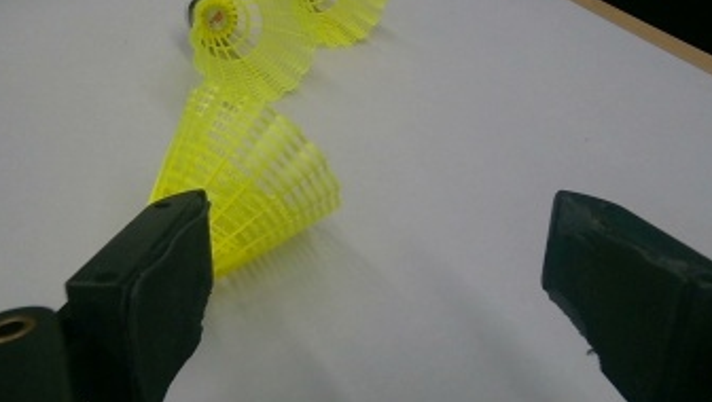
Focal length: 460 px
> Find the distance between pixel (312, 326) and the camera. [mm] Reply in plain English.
Looks like 157 millimetres.
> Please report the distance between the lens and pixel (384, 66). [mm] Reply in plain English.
275 millimetres.
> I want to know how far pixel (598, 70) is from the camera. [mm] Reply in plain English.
Around 318 millimetres.
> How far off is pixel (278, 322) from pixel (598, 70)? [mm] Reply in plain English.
Roughly 284 millimetres.
